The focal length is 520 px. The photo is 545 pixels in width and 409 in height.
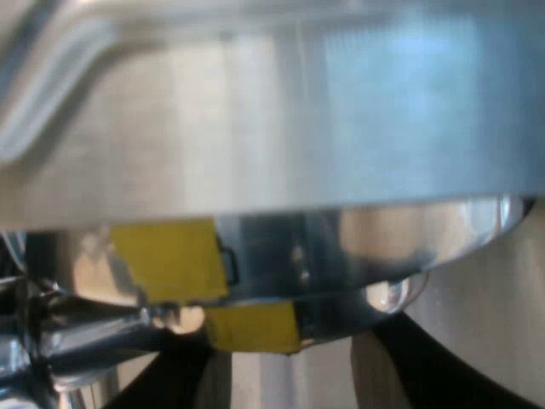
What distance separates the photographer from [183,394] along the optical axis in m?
0.077

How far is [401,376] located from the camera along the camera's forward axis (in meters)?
0.076

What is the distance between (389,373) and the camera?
0.082 m

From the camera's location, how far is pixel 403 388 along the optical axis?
74 mm

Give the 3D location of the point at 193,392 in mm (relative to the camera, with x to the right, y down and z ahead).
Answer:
(-13, 27, 79)

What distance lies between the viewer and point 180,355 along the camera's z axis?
8.6cm

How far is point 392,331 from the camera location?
8.8cm

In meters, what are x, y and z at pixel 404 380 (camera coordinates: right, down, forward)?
(0.018, 0.024, 0.075)

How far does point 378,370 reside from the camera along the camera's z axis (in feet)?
0.294

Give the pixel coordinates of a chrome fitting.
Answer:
(51, 328)

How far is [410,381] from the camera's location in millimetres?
75
